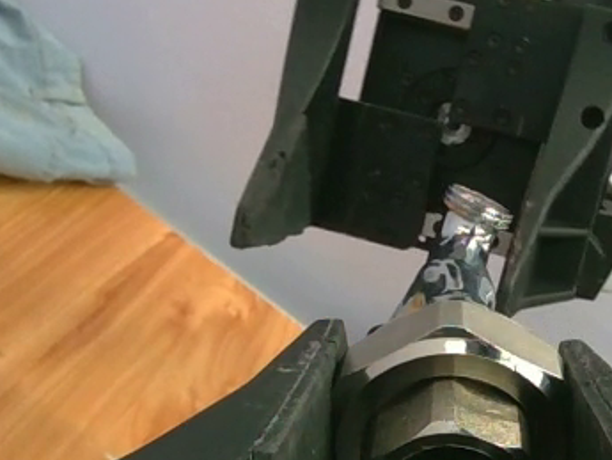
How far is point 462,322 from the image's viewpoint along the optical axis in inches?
4.78

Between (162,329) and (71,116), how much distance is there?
10.04 inches

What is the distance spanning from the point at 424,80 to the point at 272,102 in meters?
0.542

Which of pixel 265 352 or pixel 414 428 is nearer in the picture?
pixel 414 428

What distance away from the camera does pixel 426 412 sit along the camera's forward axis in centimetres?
11.1

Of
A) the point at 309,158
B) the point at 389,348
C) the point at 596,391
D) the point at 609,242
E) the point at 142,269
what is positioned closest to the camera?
the point at 596,391

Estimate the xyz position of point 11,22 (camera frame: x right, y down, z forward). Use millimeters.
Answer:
(-284, -205, 830)

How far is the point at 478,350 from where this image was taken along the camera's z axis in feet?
0.377

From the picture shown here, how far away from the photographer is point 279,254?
34.77 inches

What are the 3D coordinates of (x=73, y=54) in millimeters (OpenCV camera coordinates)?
(-231, -179, 848)

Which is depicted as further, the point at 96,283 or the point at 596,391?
the point at 96,283

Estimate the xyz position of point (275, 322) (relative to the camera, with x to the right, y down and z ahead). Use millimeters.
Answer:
(-27, 95, 801)

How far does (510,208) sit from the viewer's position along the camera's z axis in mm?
286

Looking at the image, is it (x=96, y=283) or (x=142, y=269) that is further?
(x=142, y=269)

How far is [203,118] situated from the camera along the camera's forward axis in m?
0.846

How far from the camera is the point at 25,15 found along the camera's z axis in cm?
83.6

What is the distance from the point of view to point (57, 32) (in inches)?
33.41

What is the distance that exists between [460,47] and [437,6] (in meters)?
0.018

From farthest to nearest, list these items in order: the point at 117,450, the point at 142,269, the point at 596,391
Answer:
the point at 142,269 → the point at 117,450 → the point at 596,391

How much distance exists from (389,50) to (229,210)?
0.593 metres

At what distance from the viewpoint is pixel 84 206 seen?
752 millimetres

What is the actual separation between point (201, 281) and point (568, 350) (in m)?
0.670
